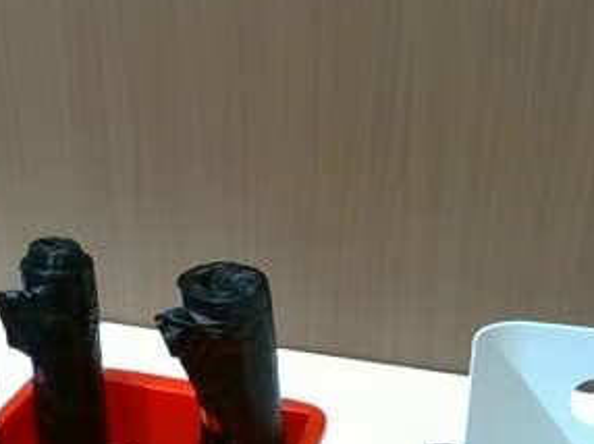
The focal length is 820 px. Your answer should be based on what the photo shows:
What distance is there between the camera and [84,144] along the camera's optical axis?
25.31 inches

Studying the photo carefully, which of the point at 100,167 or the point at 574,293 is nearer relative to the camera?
the point at 574,293

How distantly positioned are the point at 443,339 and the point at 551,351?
172mm

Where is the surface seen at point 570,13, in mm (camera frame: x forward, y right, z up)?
(530, 172, 132)

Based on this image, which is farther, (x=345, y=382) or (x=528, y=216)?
(x=345, y=382)

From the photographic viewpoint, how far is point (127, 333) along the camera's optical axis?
68.4cm

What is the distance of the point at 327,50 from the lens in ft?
1.880

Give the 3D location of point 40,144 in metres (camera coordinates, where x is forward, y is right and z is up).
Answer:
(0.652, -0.209, 0.063)

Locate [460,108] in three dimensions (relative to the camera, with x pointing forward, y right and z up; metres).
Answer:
(0.567, 0.110, 0.077)

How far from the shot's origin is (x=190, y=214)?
25.32 inches

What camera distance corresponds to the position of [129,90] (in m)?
0.618

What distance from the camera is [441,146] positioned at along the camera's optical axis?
579mm

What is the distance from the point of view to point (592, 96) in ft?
1.787

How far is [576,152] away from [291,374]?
0.261 meters

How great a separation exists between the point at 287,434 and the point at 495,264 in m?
0.224

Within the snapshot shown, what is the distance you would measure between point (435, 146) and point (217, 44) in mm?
172

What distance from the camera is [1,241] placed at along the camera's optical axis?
69.5cm

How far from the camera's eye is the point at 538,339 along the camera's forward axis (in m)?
0.462

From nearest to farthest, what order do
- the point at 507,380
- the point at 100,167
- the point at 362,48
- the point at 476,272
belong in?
the point at 507,380, the point at 362,48, the point at 476,272, the point at 100,167

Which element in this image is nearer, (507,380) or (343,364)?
(507,380)

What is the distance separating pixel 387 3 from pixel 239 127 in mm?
139

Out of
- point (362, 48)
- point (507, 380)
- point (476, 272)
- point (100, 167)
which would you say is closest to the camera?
point (507, 380)

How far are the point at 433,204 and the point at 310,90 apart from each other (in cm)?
12.0
